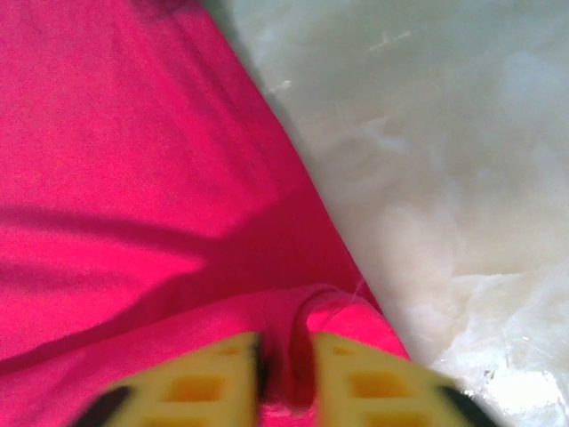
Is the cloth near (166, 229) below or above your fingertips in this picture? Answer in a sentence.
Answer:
The cloth near (166, 229) appears above the fingertips in the picture.
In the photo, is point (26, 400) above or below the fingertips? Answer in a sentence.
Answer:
Point (26, 400) appears below the fingertips in the photo.
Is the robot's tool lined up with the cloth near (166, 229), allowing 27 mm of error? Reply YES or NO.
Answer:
NO
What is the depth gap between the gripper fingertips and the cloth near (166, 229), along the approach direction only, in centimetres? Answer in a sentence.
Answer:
Only counting the approach direction, the cloth near (166, 229) is forward of the fingertip plane by 6.2 cm.
